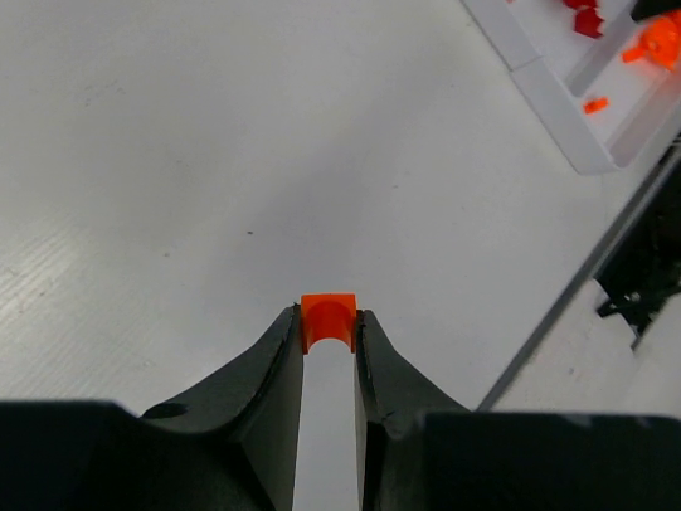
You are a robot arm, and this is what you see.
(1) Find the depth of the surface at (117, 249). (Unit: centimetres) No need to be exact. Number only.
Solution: 33
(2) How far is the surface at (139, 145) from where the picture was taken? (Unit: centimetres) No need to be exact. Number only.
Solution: 33
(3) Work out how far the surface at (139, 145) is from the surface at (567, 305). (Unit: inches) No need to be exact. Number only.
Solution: 16
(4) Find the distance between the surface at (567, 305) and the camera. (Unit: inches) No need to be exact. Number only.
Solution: 19
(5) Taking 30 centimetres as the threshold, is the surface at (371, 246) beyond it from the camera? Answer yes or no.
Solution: yes
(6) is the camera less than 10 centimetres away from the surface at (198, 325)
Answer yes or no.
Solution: no
